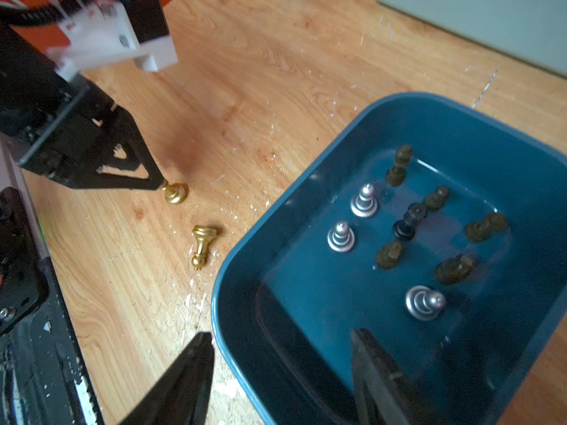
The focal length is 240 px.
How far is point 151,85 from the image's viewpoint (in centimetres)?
38.4

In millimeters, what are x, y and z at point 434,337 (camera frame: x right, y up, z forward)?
(118, -91, 189)

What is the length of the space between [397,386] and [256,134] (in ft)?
0.93

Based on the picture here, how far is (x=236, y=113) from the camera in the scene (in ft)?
1.06

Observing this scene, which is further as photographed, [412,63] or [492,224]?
[412,63]

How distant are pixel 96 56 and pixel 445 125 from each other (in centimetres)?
27.3

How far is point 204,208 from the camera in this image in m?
0.28

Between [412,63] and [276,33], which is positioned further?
[276,33]

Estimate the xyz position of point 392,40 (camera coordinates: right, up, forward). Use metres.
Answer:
(0.145, 0.213, 0.313)

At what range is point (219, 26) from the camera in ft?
1.33

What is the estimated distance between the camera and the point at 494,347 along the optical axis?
0.15m

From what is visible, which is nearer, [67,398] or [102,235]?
[67,398]

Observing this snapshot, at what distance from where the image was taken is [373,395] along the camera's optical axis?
72 mm

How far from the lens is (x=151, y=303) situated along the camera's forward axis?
250mm

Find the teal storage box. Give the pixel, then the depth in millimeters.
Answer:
[427,110], 202 millimeters

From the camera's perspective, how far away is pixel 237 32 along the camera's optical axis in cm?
39.0

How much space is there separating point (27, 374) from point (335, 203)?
35.9 centimetres

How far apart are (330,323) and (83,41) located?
270 millimetres
